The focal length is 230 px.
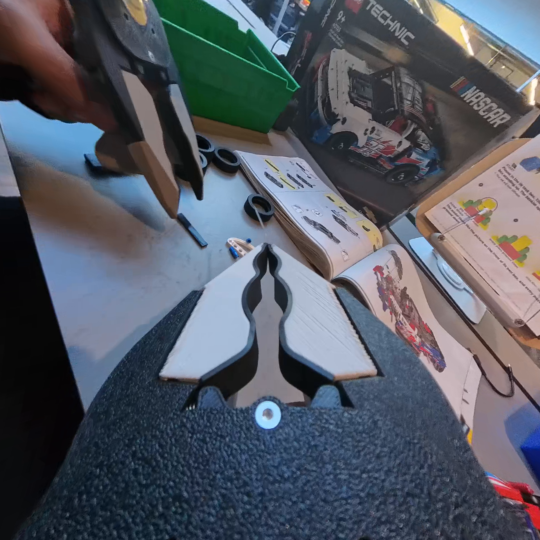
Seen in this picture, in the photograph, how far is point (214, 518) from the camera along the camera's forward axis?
0.125ft

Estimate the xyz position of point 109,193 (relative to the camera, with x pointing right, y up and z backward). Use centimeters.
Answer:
(-16.1, 7.7, -22.7)

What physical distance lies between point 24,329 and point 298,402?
10.72 inches

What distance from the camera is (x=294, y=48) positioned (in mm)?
508

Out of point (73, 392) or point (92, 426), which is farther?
point (73, 392)

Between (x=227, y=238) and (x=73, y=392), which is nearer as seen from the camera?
(x=73, y=392)

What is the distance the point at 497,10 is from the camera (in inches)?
160.73

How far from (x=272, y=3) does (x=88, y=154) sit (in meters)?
3.727

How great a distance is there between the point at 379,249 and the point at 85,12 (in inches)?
16.04

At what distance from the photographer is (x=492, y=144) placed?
32.8cm

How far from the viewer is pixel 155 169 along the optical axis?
0.582 feet

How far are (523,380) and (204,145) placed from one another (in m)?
0.733

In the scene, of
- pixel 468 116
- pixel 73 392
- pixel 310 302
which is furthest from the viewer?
pixel 468 116

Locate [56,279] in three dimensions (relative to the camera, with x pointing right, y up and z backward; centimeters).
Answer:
(-15.8, -0.7, -16.7)

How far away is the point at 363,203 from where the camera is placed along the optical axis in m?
0.474

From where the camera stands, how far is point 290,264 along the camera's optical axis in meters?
0.114

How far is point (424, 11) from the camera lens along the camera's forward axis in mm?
4525
